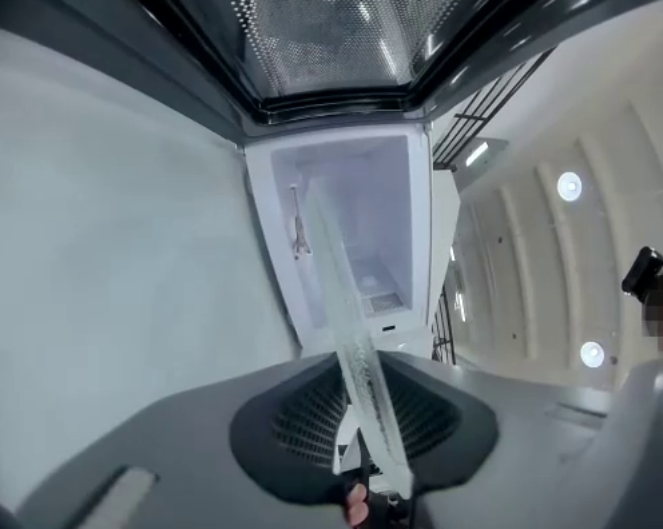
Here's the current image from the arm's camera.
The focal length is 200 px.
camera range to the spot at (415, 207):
26.2 centimetres
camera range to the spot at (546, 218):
320.3 centimetres
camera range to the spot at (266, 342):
27.6 centimetres
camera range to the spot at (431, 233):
27.5 centimetres
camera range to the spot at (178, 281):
14.1 centimetres
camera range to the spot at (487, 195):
487.9 centimetres
